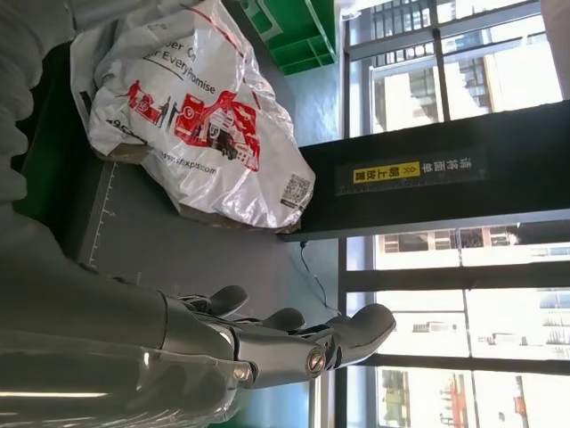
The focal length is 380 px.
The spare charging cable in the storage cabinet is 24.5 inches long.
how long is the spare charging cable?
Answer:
24.5 inches
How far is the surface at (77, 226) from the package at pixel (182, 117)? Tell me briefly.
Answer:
They're about 11 cm apart.
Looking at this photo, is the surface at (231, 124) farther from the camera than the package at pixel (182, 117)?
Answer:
yes
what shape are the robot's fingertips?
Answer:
They're rounded and blunt.
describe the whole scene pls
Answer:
A grey robotic hand reaches in from the lower left, near a crumpled white mailing bag with red and black printing on a dark surface. A green plastic crate is at the top, and a black bar with a Chinese label runs across the right. Behind it are large, bright windows with buildings outside.
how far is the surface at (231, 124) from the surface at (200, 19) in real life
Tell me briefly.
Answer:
9 cm
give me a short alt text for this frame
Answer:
Robot hand beside a white plastic parcel with red printing, with bright windows in the background.
